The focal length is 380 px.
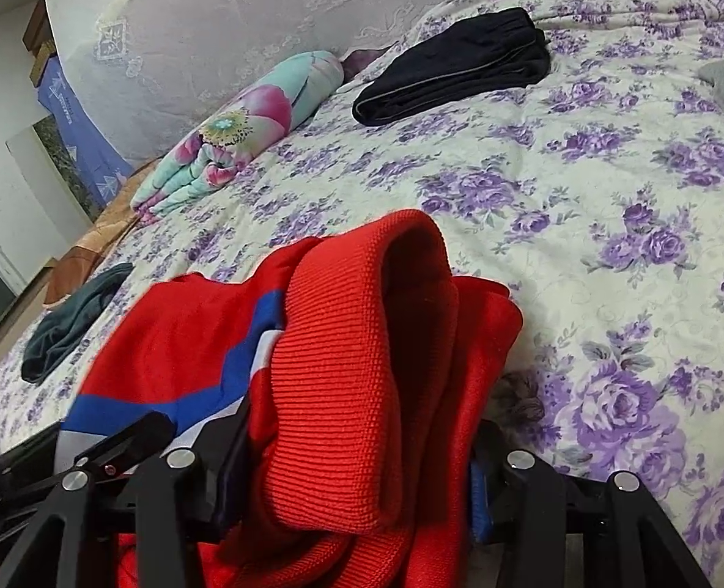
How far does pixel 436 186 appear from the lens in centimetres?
23.8

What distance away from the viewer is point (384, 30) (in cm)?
67.6

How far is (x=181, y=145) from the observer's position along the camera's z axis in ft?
1.92

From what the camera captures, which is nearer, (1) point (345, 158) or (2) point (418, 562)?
(2) point (418, 562)

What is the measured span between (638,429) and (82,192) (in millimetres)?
2121

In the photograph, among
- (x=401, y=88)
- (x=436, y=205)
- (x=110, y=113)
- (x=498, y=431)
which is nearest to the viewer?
(x=498, y=431)

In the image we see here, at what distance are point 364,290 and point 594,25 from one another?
564mm

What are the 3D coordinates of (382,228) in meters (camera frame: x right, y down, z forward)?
(0.005, -0.016, 0.092)

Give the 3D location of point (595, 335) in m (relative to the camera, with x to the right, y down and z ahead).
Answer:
(0.083, 0.015, 0.115)

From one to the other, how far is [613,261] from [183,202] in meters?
0.72

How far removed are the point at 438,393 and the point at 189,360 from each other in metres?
0.12

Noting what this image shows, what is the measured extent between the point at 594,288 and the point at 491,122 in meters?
0.21

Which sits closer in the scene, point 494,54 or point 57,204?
point 494,54

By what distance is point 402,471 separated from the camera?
0.260 feet

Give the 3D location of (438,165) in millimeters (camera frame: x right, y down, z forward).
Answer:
(57, -95, 261)

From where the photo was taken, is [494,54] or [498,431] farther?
[494,54]

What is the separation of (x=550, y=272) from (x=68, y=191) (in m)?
2.09

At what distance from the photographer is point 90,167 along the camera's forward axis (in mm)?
1325

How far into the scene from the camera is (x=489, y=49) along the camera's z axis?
14.62 inches

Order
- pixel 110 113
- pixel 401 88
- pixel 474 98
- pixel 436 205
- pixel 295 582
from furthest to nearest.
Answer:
pixel 110 113
pixel 401 88
pixel 474 98
pixel 436 205
pixel 295 582

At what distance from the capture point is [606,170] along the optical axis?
0.566 ft

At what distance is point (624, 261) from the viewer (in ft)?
0.42

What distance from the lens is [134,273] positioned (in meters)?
0.47
